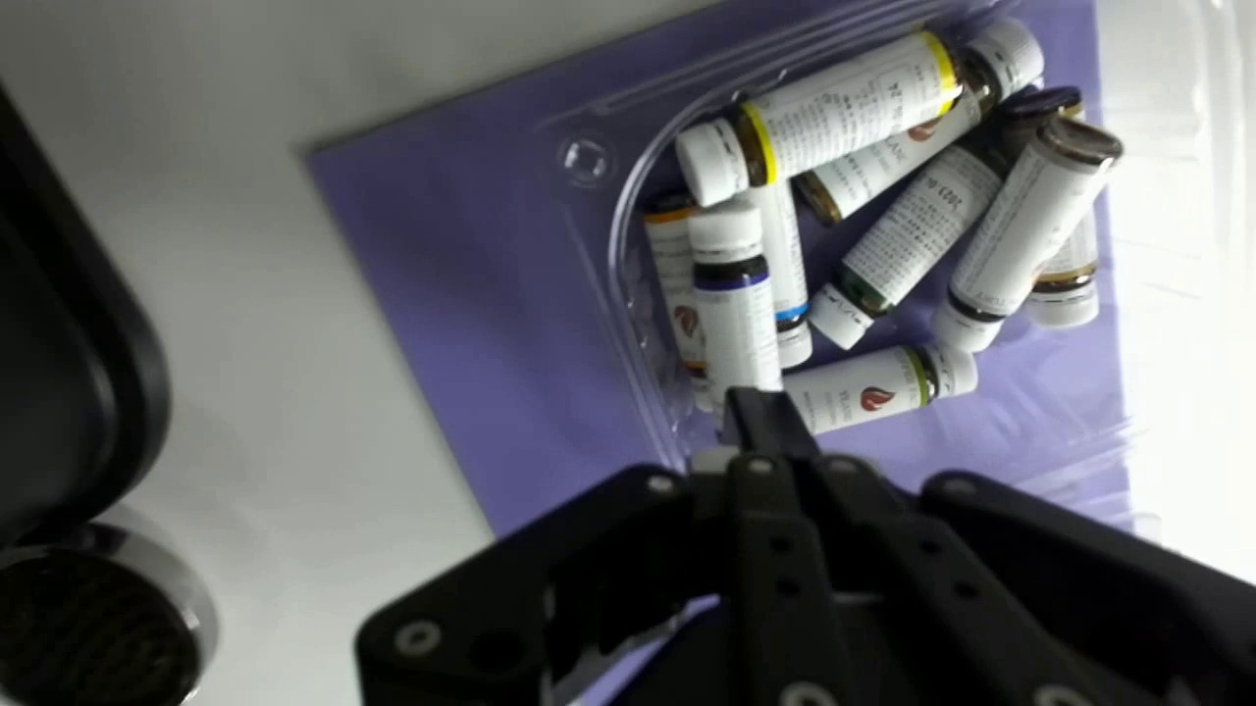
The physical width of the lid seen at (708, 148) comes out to 0.017 meters.
